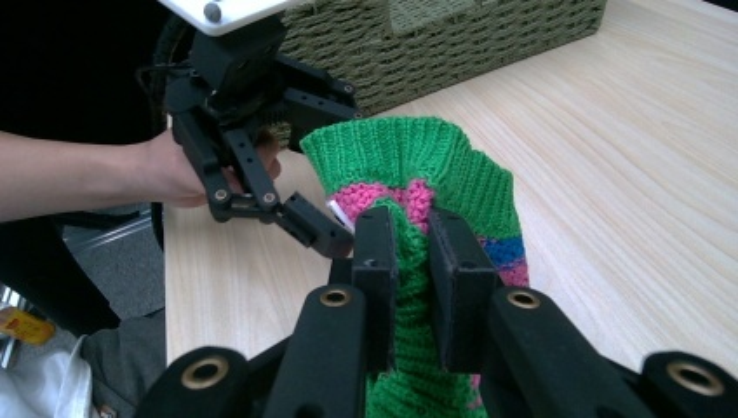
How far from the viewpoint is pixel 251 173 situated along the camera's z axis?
0.635 feet

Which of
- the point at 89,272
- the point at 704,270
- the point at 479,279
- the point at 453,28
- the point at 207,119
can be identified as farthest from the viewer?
the point at 89,272

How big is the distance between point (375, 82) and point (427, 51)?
57 millimetres

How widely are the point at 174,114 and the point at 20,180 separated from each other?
0.163m

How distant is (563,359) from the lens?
2.10 inches

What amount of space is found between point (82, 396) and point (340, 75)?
1.190 feet

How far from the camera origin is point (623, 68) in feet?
1.169

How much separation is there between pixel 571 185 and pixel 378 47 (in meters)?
0.199

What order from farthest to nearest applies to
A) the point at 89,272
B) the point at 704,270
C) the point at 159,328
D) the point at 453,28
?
the point at 89,272 > the point at 159,328 > the point at 453,28 > the point at 704,270

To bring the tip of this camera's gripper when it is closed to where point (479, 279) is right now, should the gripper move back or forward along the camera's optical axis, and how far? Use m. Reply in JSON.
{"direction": "back", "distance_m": 0.040}

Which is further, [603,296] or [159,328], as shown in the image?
[159,328]

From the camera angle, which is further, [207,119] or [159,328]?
[159,328]

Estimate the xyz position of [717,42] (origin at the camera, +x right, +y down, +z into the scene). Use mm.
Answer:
(327, -156, 353)

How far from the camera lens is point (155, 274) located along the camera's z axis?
1120mm

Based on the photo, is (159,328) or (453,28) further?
(159,328)

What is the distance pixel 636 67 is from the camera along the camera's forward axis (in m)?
0.354

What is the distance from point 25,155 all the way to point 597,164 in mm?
419

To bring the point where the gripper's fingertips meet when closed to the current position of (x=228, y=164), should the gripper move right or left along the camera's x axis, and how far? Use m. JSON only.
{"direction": "left", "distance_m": 0.087}

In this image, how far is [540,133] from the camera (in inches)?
12.75

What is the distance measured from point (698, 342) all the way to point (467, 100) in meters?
0.259

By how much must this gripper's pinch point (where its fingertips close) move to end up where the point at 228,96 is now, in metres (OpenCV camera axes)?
(-0.085, -0.068, 0.093)

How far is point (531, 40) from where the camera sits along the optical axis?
383 millimetres

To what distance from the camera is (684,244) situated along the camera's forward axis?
0.238 meters

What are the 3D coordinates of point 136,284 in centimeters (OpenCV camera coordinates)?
(-68.4, 22.4, 110.9)

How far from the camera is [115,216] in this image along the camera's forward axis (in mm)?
1257

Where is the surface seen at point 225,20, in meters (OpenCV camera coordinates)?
(-0.065, -0.086, 0.171)

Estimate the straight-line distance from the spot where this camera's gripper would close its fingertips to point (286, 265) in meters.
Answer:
0.192
